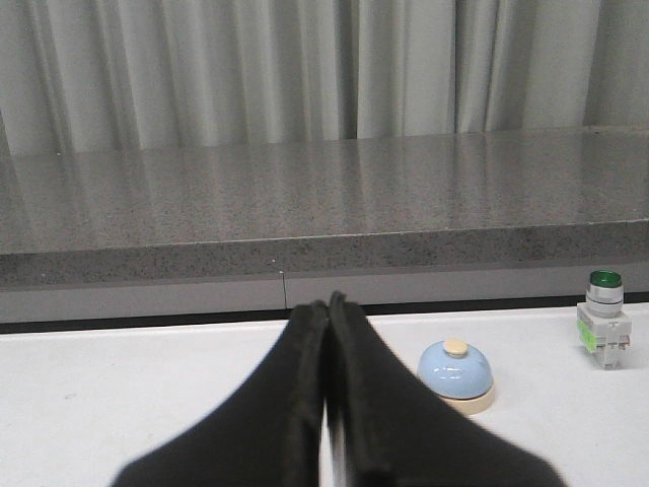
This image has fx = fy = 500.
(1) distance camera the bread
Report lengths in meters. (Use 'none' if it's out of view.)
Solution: none
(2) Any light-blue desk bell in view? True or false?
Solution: True
